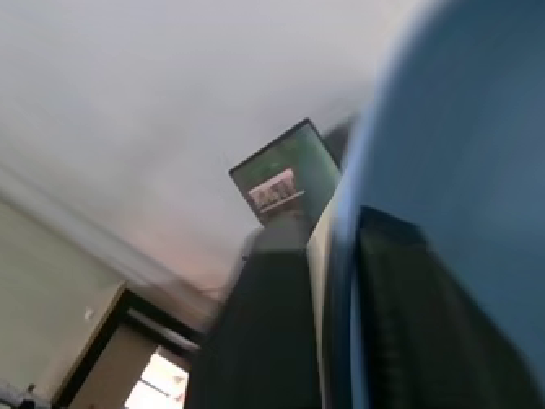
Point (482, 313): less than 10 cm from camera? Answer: Yes
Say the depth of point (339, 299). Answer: Roughly 8.2 cm
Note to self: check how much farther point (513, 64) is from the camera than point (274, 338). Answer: Roughly 6.7 cm
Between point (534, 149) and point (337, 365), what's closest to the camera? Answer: Point (337, 365)
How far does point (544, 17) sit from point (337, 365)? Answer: Roughly 10.2 cm
